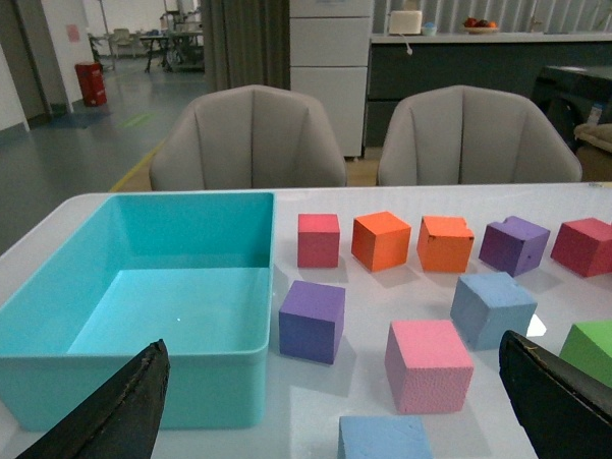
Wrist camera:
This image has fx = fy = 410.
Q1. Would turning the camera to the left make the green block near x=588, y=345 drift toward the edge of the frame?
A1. yes

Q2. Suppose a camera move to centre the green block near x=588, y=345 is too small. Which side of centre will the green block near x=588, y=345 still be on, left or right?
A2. right

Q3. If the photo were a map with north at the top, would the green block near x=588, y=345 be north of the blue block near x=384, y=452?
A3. yes

